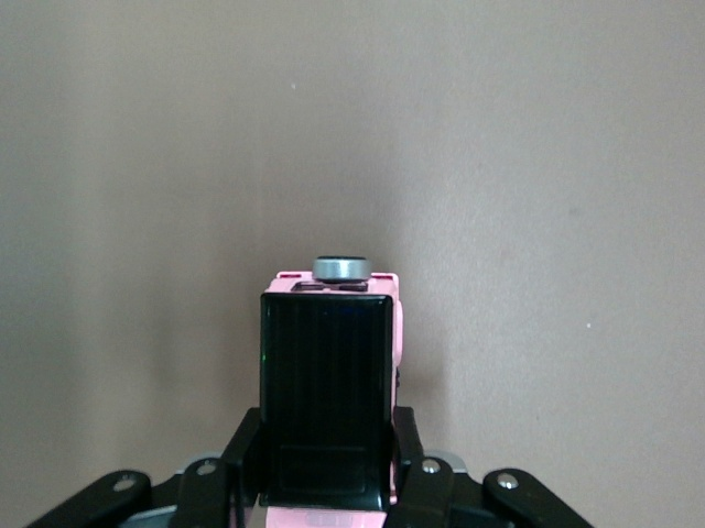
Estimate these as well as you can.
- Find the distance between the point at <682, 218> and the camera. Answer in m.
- about 0.17 metres
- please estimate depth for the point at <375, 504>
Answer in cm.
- about 13 centimetres
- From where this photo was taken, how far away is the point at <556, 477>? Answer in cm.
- about 18 centimetres
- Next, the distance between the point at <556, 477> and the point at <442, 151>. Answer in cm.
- about 15 centimetres
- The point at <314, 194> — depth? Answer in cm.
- about 18 centimetres
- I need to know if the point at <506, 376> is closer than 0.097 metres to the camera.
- no
